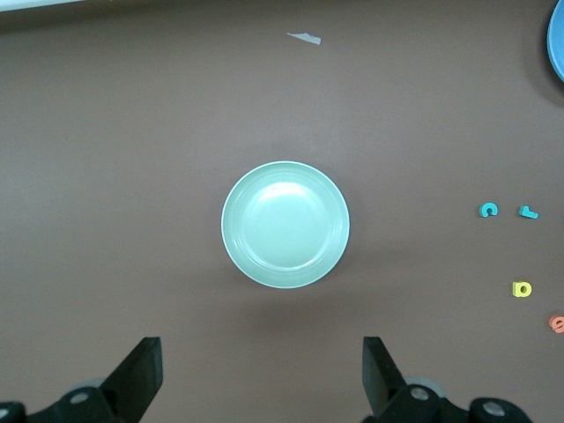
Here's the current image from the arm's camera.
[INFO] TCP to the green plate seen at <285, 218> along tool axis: 383mm
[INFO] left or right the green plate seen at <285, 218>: Right
